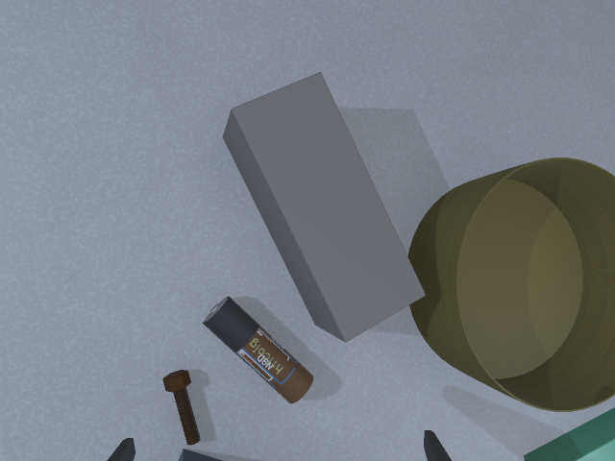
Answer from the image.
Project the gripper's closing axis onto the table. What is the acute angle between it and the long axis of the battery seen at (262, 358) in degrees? 45
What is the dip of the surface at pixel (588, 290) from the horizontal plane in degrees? 86
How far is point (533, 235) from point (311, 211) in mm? 185
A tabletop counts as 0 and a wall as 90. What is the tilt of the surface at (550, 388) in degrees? 88
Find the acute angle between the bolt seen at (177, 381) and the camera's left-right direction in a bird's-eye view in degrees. 75
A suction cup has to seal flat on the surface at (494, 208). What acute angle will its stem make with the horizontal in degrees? 90
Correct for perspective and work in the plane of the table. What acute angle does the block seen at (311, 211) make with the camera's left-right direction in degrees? 63
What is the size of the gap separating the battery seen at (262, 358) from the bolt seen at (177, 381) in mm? 25
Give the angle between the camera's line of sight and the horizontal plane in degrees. 75
